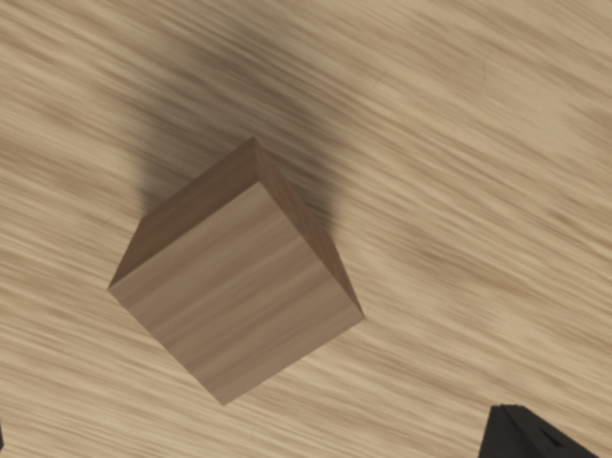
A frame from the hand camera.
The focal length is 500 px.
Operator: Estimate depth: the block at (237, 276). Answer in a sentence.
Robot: The depth of the block at (237, 276) is 13 cm.
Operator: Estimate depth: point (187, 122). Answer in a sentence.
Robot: The depth of point (187, 122) is 16 cm.
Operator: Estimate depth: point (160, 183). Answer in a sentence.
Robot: The depth of point (160, 183) is 16 cm.
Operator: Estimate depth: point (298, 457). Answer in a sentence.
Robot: The depth of point (298, 457) is 22 cm.
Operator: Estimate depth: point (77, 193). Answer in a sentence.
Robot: The depth of point (77, 193) is 16 cm.
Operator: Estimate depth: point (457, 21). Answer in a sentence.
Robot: The depth of point (457, 21) is 16 cm.
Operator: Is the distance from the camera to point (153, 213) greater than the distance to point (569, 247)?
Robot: nope
